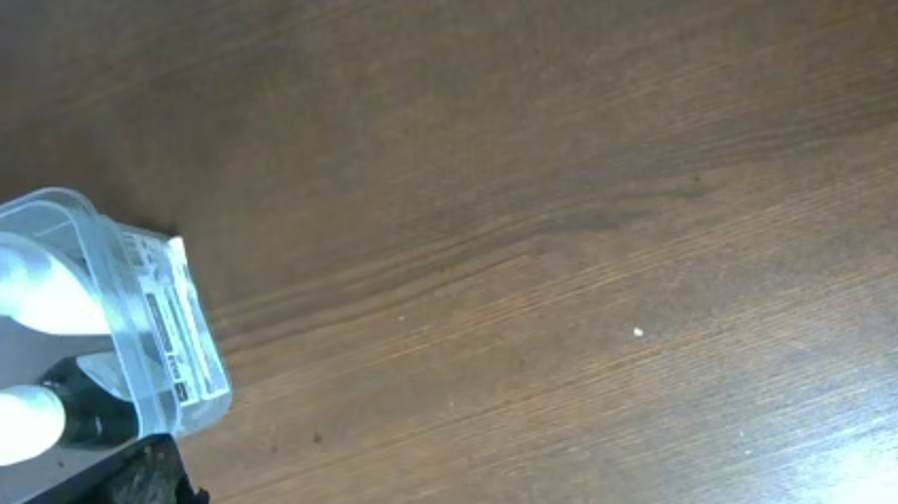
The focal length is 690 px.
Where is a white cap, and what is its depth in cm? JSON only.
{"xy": [18, 415], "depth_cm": 28.6}
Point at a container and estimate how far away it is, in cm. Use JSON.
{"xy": [37, 286], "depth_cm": 31.3}
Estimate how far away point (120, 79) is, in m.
0.42
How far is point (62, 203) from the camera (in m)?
0.31
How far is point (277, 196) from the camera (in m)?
0.40
